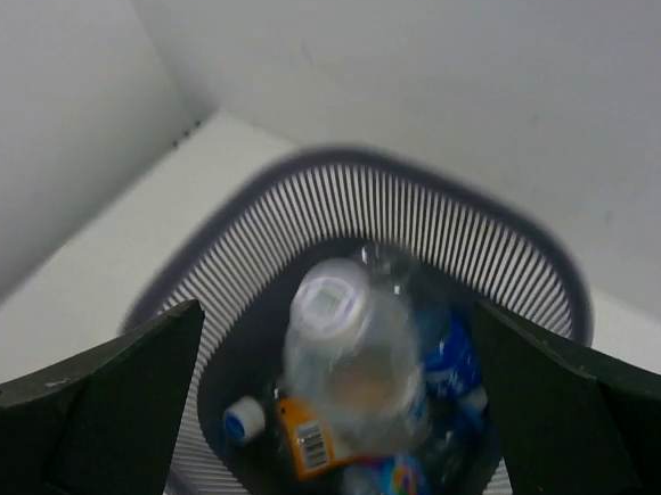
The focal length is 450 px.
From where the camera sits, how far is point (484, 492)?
11.81 inches

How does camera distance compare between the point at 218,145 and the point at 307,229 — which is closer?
the point at 307,229

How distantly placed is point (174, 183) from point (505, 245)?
23.23 inches

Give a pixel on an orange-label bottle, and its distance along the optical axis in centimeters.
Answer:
(307, 443), 34.4 centimeters

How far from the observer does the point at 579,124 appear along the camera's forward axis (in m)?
0.404

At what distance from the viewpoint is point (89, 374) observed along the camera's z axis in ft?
0.287

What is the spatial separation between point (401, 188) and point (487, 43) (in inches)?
6.86

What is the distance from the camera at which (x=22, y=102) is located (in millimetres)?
662

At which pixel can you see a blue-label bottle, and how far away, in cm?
(455, 359), 39.7 cm

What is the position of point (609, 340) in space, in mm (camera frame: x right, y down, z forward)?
(327, 110, 515)

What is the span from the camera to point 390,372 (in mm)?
367

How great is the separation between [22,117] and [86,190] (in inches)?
6.44

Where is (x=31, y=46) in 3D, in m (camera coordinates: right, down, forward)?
(-0.428, -0.288, 0.639)

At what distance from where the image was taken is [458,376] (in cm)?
39.8

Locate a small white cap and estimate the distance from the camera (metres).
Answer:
[242, 423], 0.367 metres

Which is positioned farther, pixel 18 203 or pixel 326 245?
pixel 18 203

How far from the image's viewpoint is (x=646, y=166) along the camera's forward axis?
393mm

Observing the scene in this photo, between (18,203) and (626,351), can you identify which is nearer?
(626,351)

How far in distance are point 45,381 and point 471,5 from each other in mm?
417

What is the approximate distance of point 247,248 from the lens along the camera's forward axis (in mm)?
356

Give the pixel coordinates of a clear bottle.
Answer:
(352, 363)
